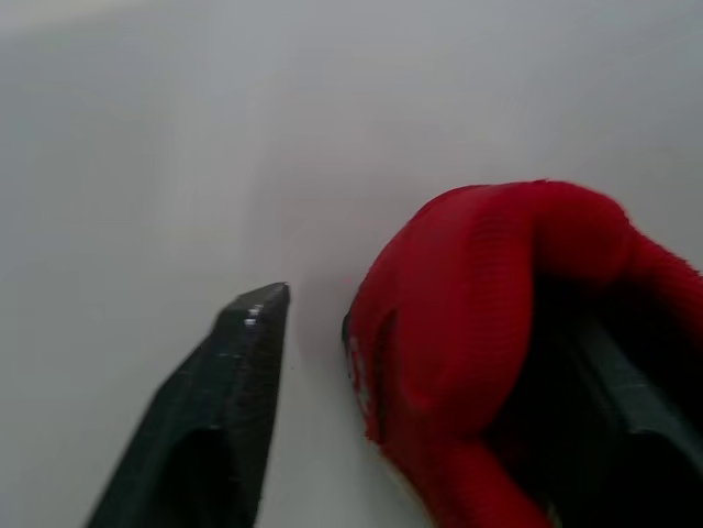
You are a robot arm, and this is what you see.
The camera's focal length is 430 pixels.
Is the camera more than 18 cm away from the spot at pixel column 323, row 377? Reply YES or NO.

NO

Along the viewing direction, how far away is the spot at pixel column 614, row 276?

The spot at pixel column 614, row 276 has a depth from the camera of 6.6 cm.

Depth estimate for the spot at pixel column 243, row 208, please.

The depth of the spot at pixel column 243, row 208 is 10.5 cm.

